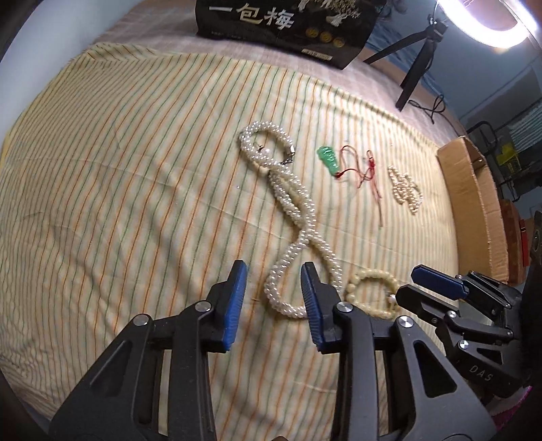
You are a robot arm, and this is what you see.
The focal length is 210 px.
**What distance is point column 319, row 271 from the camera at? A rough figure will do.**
about 153 millimetres

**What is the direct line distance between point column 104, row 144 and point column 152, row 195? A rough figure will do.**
about 72 millimetres

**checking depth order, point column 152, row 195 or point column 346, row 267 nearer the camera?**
point column 152, row 195

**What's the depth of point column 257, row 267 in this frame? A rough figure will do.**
about 141 millimetres

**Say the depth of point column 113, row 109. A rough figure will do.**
about 135 millimetres

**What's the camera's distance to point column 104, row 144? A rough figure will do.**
about 127 millimetres

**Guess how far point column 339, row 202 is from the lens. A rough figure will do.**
about 176 millimetres

